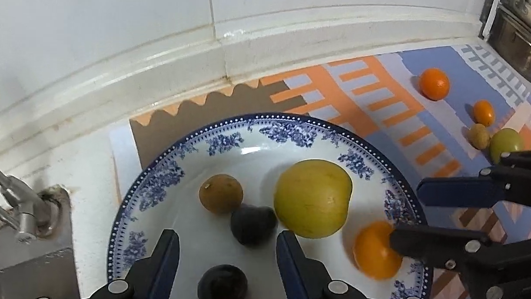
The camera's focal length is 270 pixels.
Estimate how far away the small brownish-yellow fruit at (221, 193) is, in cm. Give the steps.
Physical size ~ 2.8 cm
Endpoints: (201, 204), (240, 184)
Size in the image = sqrt((240 - 201)**2 + (204 - 184)**2) = 44 px
Depth = focal length * physical size / size in the image = 270 * 2.8 / 44 = 17.2 cm
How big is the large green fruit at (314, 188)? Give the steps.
Physical size ~ 4.5 cm
Endpoints: (304, 237), (320, 160)
Size in the image = sqrt((320 - 304)**2 + (237 - 160)**2) = 79 px
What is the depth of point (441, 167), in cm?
18.9
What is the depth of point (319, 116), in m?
0.23
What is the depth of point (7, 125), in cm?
20.4
